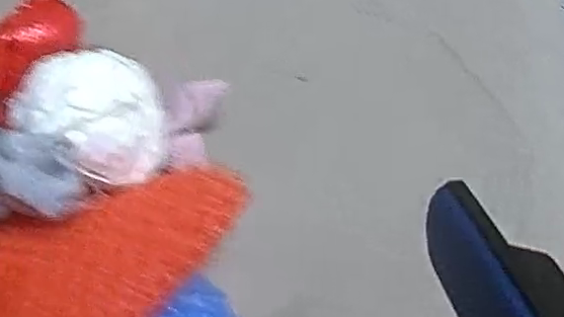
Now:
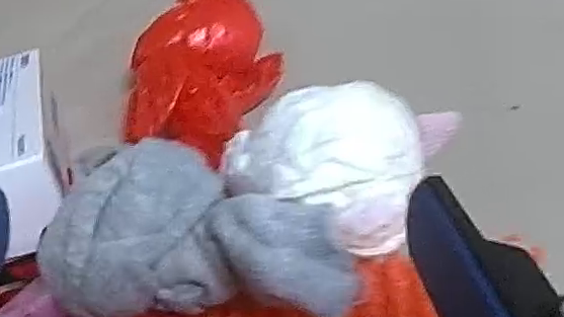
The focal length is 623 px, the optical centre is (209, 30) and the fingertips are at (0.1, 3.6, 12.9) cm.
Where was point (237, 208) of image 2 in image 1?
out of view
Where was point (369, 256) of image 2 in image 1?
[107, 182]
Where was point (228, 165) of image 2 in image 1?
[9, 116]
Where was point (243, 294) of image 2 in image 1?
[3, 203]
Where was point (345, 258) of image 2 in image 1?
[72, 174]
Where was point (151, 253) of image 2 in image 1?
out of view
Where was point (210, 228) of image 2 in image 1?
out of view
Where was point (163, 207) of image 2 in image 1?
out of view
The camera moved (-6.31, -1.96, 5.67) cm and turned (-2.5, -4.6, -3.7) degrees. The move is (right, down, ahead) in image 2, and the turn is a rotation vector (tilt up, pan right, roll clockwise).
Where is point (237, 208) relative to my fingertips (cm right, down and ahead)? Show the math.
In image 1: out of view, so can't triangulate
Depth by eye: about 14.6 cm
Right of the camera = (x - centre x) * depth / focal length = (237 - 209) * 14.6 / 623 = 0.7 cm
Down from the camera = (y - centre y) * depth / focal length = (208 - 30) * 14.6 / 623 = 4.2 cm
From the fingertips = (right, down, depth) - fingertips = (0.7, 4.2, 14.6) - (0.1, 3.6, 12.9) = (0.6, 0.6, 1.7) cm
Between the fingers? maybe
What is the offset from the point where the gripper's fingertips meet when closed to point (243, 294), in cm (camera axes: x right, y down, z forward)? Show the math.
In image 1: (3, 203)
Lens distortion: too large to triangulate
Depth by eye: about 14.9 cm
Right of the camera: about 0.9 cm
Down from the camera: about 6.7 cm
From the fingertips = (right, down, depth) - fingertips = (0.9, 6.7, 14.9) - (0.1, 3.6, 12.9) = (0.8, 3.1, 2.0) cm
Between the fingers? no
